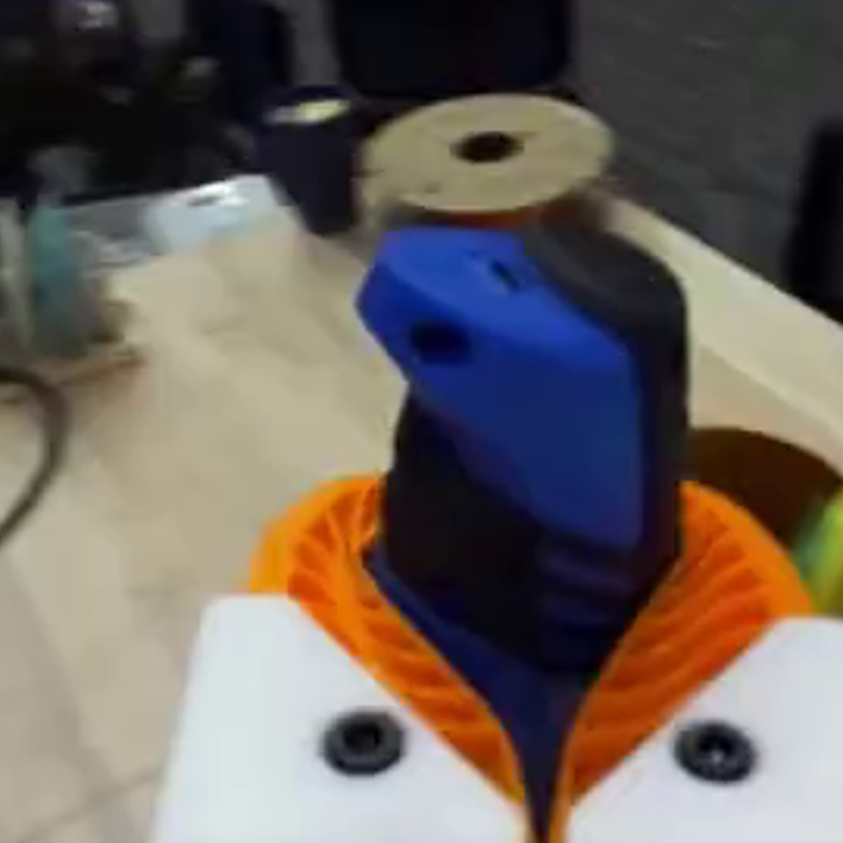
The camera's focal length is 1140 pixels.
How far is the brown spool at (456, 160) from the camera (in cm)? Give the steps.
True span ≈ 21.4 cm
Endpoints: (366, 160), (607, 160)
Span in the image = 607 - 366 = 241 px
Distance = focal length · true span / span in the image = 1140 · 21.4 / 241 = 101.2 cm
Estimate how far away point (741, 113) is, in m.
3.078
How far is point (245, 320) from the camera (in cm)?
92.9
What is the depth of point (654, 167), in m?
2.852
